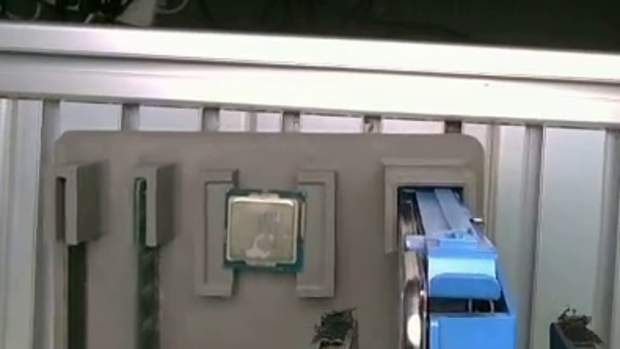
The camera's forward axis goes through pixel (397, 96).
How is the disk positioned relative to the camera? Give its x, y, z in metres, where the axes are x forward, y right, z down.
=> 0.144, 0.016, 0.057
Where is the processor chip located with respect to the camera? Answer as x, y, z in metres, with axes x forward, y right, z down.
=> 0.281, -0.060, 0.059
